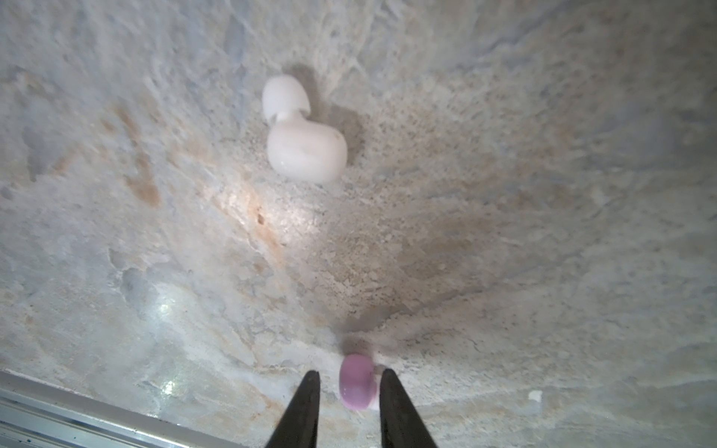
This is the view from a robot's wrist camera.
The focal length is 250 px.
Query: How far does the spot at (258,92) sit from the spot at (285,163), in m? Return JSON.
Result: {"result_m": 0.024}
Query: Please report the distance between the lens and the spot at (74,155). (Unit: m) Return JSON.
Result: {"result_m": 0.085}
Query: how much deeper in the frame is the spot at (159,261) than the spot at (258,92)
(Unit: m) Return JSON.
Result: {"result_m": 0.029}
